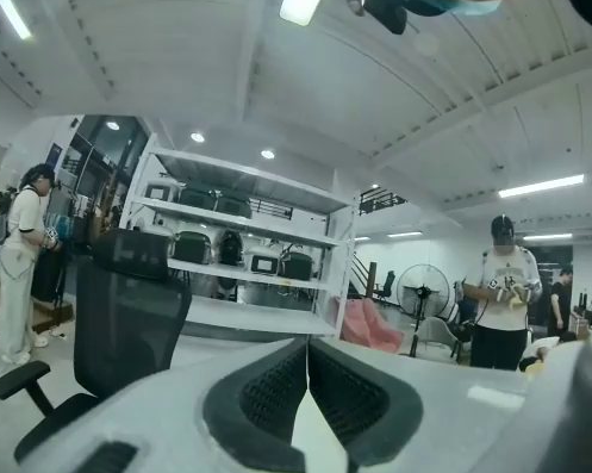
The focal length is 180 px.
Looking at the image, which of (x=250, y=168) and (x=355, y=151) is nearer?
(x=250, y=168)

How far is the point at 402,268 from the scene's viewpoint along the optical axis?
4943mm

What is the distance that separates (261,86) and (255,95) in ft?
0.536

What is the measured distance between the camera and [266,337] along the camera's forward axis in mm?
1985

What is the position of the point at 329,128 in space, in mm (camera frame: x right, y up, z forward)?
(422, 1439, 2177)

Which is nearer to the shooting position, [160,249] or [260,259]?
[160,249]

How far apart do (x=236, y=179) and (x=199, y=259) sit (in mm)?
793

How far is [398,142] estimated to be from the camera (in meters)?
2.030

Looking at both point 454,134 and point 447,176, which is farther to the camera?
point 447,176

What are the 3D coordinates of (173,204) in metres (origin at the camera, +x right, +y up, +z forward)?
(-0.938, 0.257, 1.241)

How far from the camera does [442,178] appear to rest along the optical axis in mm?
2474

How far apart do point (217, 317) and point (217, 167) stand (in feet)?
4.124

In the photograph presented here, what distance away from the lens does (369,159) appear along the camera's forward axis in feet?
8.518

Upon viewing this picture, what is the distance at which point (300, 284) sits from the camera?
150.7 centimetres

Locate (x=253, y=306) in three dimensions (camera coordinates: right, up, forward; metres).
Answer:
(-0.483, -0.775, 1.885)

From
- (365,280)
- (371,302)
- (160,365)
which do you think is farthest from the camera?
(365,280)

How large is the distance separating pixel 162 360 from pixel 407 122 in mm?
2805

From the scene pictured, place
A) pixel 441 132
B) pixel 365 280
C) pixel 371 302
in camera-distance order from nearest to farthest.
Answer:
pixel 441 132 < pixel 371 302 < pixel 365 280

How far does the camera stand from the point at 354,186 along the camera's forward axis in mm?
2551

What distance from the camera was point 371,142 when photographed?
2243 millimetres

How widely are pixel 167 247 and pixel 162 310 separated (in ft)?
0.750

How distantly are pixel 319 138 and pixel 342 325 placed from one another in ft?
7.915

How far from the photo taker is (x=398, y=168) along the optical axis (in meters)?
2.622
